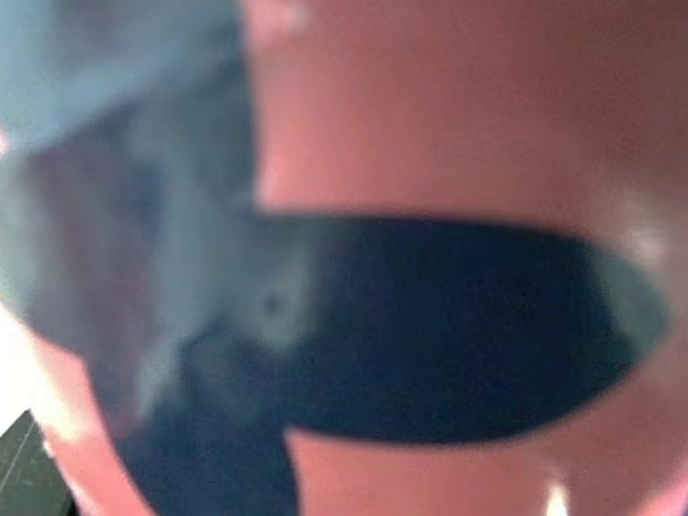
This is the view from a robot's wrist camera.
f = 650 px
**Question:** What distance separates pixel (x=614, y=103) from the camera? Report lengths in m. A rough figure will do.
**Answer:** 0.05 m.

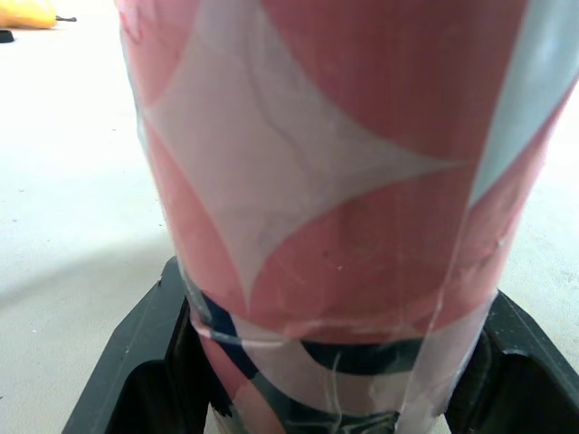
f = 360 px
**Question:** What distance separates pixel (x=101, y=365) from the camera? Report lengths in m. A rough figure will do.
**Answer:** 0.06 m.

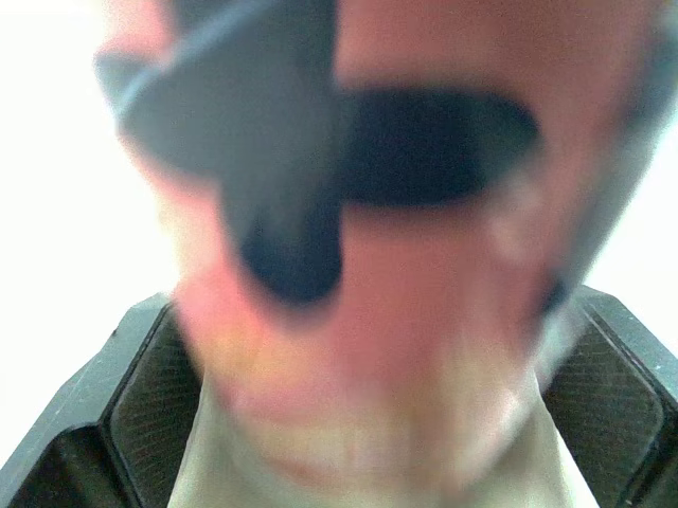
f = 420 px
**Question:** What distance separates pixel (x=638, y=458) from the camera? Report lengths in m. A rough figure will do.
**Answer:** 0.06 m.

